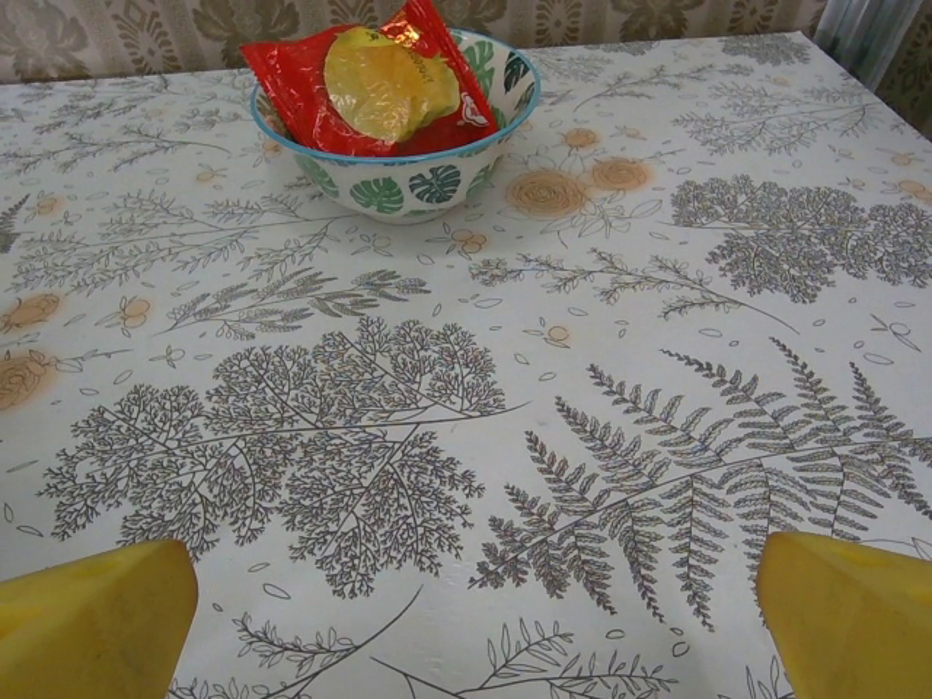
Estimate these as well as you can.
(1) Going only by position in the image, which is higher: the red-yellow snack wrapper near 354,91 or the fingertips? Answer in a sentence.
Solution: The red-yellow snack wrapper near 354,91 is higher in the image.
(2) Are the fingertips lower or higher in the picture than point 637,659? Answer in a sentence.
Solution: The fingertips are higher in the picture.
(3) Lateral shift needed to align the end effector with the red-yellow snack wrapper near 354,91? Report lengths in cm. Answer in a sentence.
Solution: Lining my fingers up with the red-yellow snack wrapper near 354,91 takes a sideways move of 5 cm left.
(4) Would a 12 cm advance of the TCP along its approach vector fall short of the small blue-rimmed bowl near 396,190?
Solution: Yes
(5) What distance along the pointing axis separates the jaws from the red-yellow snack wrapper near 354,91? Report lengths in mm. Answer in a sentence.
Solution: Along where the gripper points, the separation between its tips and the red-yellow snack wrapper near 354,91 is 195 mm.
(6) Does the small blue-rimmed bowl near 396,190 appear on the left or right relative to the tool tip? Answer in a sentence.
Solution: To bring the tool in line with the small blue-rimmed bowl near 396,190, nudge it left.
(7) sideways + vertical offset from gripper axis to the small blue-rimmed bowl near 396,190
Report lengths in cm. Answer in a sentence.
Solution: The in-plane displacement from the gripper axis to the small blue-rimmed bowl near 396,190 amounts to 3 cm left and 3 cm up.
